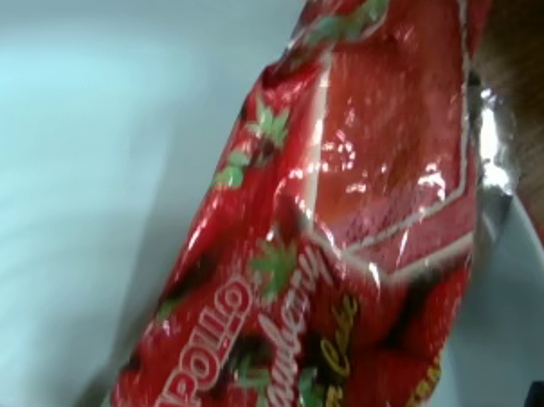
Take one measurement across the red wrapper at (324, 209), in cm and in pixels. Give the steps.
Physical size: about 4.3 cm
Opposite edges: (220, 160), (466, 277)
Size in the image = sqrt((466 - 220)^2 + (277 - 160)^2) = 272 px
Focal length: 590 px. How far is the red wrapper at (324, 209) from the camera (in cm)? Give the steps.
Depth = focal length * physical size / size in the image = 590 * 4.3 / 272 = 9.3 cm
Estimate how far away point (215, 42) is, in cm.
11.5
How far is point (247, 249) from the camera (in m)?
0.092
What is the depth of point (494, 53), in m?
0.133
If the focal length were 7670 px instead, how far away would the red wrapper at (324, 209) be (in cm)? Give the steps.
Depth = focal length * physical size / size in the image = 7670 * 4.3 / 272 = 121.3 cm
